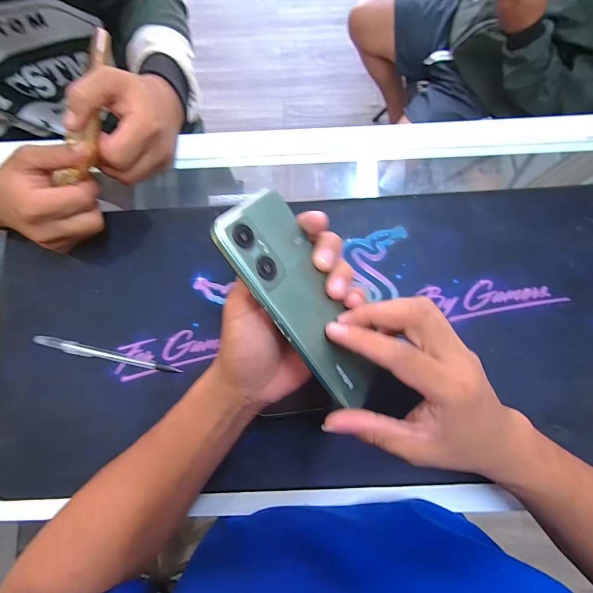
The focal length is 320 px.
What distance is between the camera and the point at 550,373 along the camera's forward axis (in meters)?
0.324

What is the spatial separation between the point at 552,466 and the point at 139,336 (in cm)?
38.3

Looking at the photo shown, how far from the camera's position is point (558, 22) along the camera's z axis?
0.671m

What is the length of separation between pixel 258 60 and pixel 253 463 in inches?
67.69

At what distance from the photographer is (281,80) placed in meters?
1.484

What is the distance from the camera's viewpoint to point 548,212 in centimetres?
33.8

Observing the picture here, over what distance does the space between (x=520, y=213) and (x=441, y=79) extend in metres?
0.805

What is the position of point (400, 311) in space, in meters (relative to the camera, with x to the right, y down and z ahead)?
(0.071, 0.010, 0.218)

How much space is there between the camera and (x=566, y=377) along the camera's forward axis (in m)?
0.323

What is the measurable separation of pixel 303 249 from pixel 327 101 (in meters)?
1.527

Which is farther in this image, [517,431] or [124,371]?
[124,371]

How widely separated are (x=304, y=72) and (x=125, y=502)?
170.9 cm

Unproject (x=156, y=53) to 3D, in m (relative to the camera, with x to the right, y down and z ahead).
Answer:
(-0.153, -0.265, 0.351)

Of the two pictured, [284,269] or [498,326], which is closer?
[284,269]

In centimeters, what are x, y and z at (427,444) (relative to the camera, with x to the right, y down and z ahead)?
(8.7, 9.8, 21.4)

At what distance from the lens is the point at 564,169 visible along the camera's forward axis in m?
0.435

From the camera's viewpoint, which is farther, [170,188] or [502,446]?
[170,188]

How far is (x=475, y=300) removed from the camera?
334 millimetres

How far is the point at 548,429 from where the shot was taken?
12.44 inches

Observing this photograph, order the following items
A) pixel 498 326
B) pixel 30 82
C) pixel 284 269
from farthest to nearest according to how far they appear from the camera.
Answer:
1. pixel 30 82
2. pixel 498 326
3. pixel 284 269

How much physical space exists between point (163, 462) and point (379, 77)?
1.273m

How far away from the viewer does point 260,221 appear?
211 millimetres

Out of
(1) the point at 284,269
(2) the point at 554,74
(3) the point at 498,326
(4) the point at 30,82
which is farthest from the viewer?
(2) the point at 554,74
